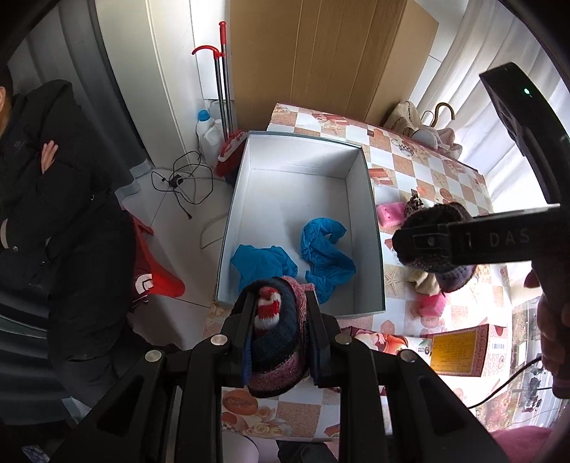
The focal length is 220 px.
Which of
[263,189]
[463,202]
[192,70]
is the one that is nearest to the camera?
[263,189]

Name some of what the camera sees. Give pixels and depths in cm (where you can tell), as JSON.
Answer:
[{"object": "printed carton", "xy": [456, 353]}, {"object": "grey-white box", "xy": [363, 204], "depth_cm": 33.0}]

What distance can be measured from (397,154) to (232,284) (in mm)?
511

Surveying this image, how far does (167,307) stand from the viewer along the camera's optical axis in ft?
2.662

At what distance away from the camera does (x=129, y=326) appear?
438mm

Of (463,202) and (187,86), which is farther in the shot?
(187,86)

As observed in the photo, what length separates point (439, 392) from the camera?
4.4cm

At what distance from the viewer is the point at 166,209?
98.9cm

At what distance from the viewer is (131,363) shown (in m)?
0.324

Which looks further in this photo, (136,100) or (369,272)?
(136,100)

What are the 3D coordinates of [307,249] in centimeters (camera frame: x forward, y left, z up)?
(34.1, -4.4, -1.0)

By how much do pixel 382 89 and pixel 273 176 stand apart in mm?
521

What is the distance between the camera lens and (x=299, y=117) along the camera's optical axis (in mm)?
498

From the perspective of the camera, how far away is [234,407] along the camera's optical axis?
245 millimetres

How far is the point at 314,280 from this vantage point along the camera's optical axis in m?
0.304

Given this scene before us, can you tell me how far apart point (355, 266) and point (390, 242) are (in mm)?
120

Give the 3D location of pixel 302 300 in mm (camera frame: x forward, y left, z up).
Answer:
(103, -11, -28)

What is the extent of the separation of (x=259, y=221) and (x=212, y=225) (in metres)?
0.663
